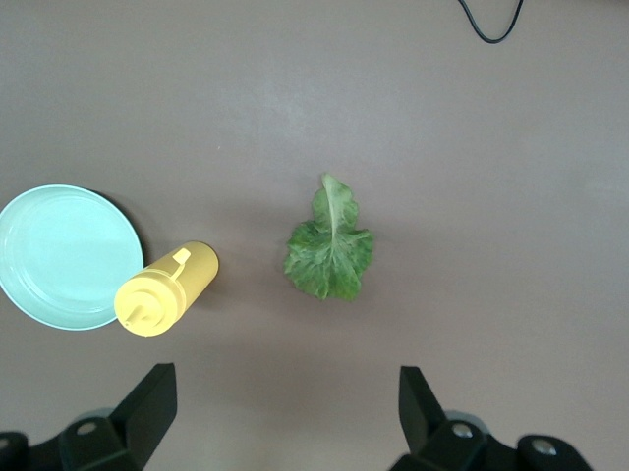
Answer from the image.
Direction check: does moving the green lettuce leaf to the yellow squeeze bottle mean going left or right in the image?
Answer:
left
Along the gripper's pointing axis, does a displacement of 10 cm bring the fingertips beyond the plane level with the yellow squeeze bottle? Return a boolean.
Answer:
False
